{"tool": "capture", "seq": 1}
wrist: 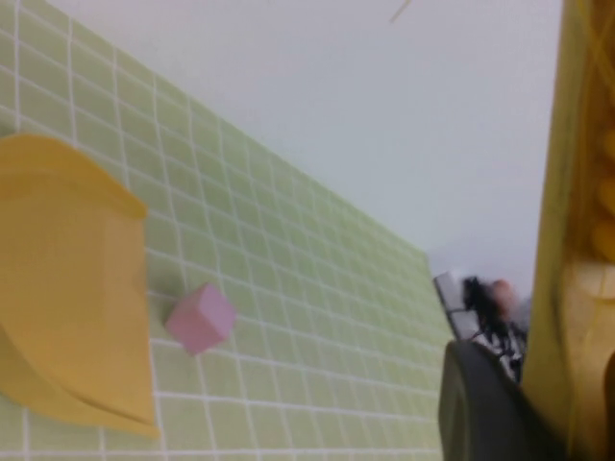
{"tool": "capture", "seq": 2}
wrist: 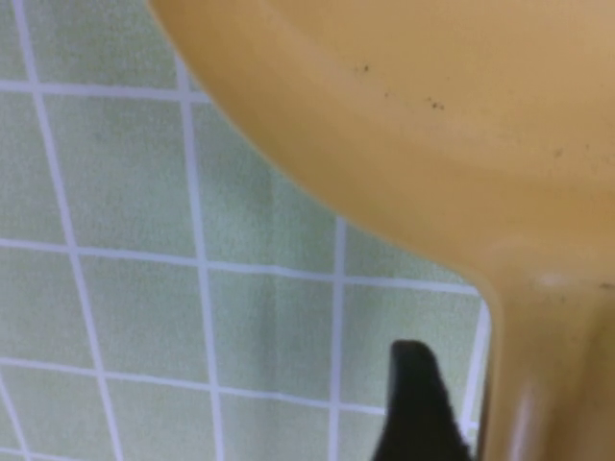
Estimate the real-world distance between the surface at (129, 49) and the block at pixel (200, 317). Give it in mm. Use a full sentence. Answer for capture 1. Between the surface at (129, 49) and the block at pixel (200, 317), the distance is 305 mm.
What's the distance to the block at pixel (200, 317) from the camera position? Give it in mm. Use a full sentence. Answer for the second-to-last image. Along the camera's viewing axis, the block at pixel (200, 317) is 428 mm out.
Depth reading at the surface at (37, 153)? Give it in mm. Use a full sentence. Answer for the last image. The depth of the surface at (37, 153) is 191 mm.
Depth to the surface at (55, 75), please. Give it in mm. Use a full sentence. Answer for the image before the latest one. The photo places the surface at (55, 75) at a depth of 473 mm.
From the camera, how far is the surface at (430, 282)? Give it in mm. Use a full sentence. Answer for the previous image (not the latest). Looking through the camera, the surface at (430, 282) is about 1074 mm away.
